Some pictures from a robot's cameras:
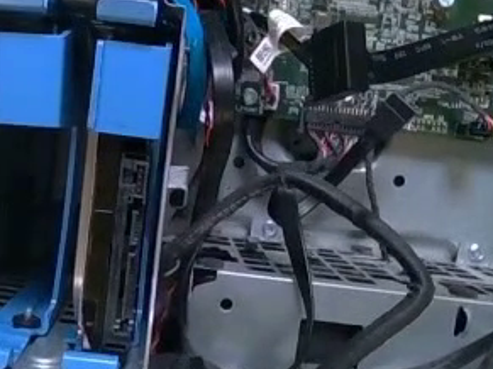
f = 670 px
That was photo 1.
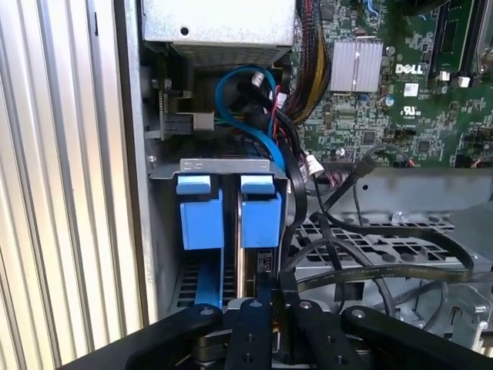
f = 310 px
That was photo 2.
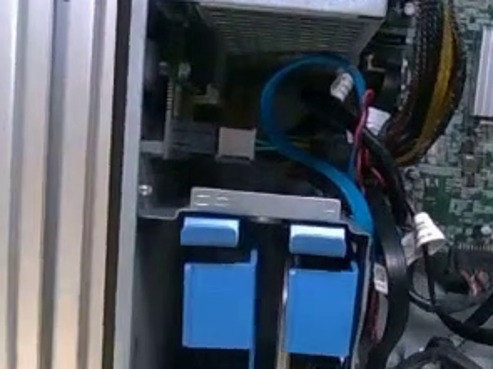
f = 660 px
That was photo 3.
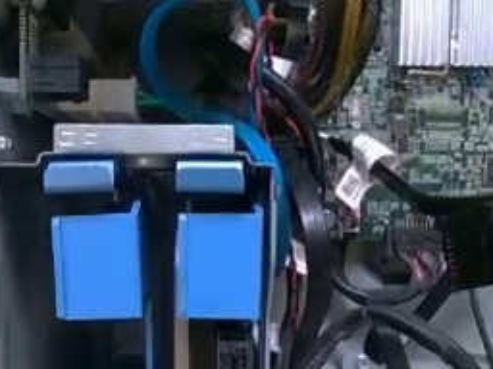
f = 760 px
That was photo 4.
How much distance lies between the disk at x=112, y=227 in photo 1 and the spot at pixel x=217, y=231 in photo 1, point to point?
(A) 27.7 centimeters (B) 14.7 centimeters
(B) 14.7 centimeters

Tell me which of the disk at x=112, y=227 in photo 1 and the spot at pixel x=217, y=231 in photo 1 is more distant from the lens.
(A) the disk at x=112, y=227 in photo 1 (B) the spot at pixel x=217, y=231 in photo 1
(B) the spot at pixel x=217, y=231 in photo 1

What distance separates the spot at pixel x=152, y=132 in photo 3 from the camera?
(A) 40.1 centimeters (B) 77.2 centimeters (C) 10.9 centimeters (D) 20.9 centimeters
(D) 20.9 centimeters

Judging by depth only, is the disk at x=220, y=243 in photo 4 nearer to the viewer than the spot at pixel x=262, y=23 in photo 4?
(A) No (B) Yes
(B) Yes

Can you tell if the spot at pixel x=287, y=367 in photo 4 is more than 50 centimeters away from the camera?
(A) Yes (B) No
(B) No

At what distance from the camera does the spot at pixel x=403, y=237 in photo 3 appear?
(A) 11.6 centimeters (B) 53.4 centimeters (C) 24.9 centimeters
(C) 24.9 centimeters

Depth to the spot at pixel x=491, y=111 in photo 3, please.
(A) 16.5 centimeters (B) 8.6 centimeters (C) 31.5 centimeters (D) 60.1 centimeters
(C) 31.5 centimeters

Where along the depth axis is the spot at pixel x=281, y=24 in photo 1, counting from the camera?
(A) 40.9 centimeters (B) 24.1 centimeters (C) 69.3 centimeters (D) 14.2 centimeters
(B) 24.1 centimeters

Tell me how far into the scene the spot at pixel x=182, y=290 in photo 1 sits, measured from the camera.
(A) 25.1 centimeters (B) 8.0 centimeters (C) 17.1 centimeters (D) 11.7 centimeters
(A) 25.1 centimeters

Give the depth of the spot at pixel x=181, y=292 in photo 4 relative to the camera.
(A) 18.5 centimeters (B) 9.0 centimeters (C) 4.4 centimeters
(A) 18.5 centimeters

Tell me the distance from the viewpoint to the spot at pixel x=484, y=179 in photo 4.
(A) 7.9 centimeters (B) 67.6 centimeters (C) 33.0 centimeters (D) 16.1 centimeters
(C) 33.0 centimeters

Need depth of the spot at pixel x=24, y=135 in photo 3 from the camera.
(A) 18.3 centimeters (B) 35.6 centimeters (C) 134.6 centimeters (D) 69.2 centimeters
(B) 35.6 centimeters

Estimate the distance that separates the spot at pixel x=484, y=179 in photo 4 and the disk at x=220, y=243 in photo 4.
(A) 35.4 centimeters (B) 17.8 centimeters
(B) 17.8 centimeters

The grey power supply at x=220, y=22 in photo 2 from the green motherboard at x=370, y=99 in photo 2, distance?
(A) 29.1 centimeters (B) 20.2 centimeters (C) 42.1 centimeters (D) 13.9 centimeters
(B) 20.2 centimeters

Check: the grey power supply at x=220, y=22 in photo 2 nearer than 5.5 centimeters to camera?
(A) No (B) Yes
(A) No

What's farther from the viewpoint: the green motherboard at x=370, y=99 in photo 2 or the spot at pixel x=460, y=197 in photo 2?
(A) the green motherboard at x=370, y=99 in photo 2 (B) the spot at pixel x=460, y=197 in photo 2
(B) the spot at pixel x=460, y=197 in photo 2

